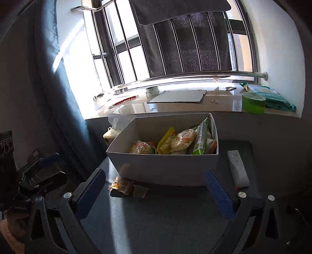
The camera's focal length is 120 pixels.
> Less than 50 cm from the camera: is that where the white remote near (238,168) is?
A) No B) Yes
B)
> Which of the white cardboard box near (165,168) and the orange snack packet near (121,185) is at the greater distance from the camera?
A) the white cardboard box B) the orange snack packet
B)
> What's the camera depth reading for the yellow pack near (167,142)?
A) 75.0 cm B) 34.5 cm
B)
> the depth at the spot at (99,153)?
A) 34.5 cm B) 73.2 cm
B)
